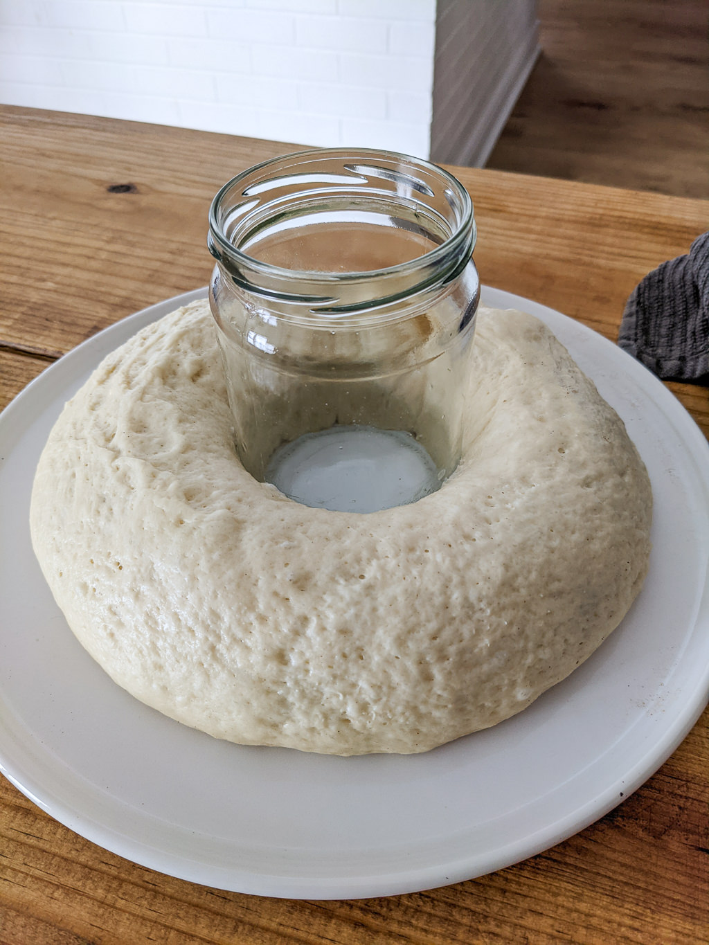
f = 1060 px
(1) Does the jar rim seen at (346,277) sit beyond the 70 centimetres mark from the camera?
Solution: No
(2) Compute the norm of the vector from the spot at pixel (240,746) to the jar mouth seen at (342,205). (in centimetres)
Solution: From the spot at pixel (240,746) to the jar mouth seen at (342,205) it is 19.1 centimetres.
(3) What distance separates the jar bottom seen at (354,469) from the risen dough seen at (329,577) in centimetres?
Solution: The distance of the jar bottom seen at (354,469) from the risen dough seen at (329,577) is about 6.7 centimetres.
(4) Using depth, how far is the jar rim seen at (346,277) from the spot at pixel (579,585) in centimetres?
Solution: The straight-line distance between the jar rim seen at (346,277) and the spot at pixel (579,585) is 12.0 centimetres.
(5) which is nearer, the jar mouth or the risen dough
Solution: Of the jar mouth and the risen dough, the one in front from the camera's view is the risen dough.
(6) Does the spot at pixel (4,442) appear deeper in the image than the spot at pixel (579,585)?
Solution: Yes
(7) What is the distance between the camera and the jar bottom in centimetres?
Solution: The jar bottom is at a depth of 37.4 centimetres.
